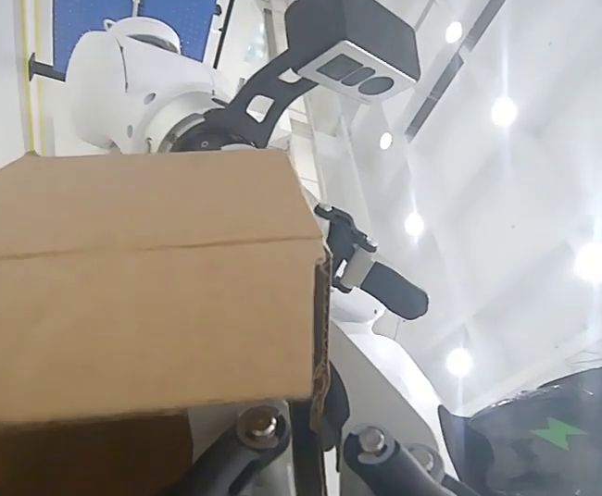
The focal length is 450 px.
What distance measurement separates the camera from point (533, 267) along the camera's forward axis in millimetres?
4621

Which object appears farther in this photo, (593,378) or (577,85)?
(577,85)

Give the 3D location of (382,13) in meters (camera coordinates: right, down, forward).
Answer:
(0.037, -0.107, 0.220)

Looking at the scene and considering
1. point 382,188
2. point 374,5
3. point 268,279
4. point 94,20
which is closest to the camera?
point 268,279

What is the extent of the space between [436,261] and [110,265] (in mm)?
5518

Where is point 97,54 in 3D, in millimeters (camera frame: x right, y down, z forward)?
(-131, -124, 308)

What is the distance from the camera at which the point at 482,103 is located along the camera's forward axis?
209.99 inches

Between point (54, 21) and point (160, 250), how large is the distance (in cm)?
354.2

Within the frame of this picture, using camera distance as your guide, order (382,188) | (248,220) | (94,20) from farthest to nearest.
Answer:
(382,188) → (94,20) → (248,220)

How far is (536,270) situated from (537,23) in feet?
8.647

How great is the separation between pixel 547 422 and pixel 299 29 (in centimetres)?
50.6

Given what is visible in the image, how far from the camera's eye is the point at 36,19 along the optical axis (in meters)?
2.993

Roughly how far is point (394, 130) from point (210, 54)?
11.020ft

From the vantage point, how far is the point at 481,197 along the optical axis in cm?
518.5

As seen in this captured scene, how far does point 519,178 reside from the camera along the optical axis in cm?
490.4

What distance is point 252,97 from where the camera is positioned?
274 millimetres

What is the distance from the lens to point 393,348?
0.521 meters

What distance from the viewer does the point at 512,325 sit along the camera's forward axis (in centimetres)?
470.8

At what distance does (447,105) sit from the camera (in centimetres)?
564.3

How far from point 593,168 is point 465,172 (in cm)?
137.7

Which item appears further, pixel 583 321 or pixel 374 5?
pixel 583 321

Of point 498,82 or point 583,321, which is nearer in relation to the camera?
point 583,321

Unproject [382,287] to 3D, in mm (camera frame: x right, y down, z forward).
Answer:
(47, 23, 256)
